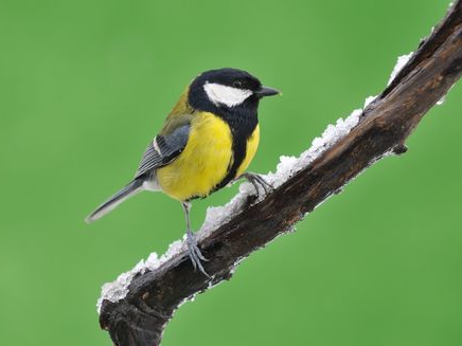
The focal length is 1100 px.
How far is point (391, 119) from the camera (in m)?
0.487
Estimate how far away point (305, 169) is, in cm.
50.3
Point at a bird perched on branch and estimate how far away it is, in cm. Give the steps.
Pixel: (200, 146)
Opposite edges: (94, 220), (253, 76)
Span in the image = √((253 - 94)² + (220 - 76)²) = 215 px
True span ≈ 10.5 cm
Distance = focal length × true span / span in the image = 1100 × 10.5 / 215 = 53.7 cm
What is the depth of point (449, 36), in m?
0.467
